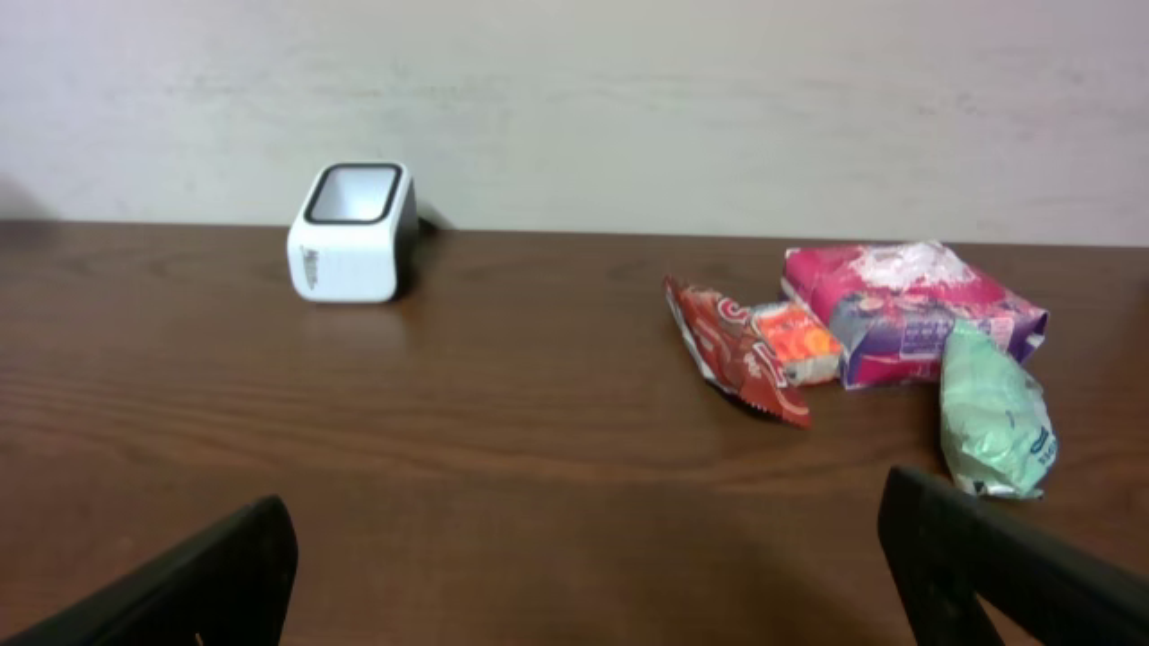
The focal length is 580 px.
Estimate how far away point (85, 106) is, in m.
0.573
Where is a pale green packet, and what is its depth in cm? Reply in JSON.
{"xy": [999, 442], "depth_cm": 28.7}
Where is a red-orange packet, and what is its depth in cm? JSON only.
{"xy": [740, 366], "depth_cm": 36.2}
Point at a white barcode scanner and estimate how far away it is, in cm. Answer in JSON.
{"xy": [352, 235], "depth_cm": 45.4}
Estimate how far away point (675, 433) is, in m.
0.357
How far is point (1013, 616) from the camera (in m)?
0.068
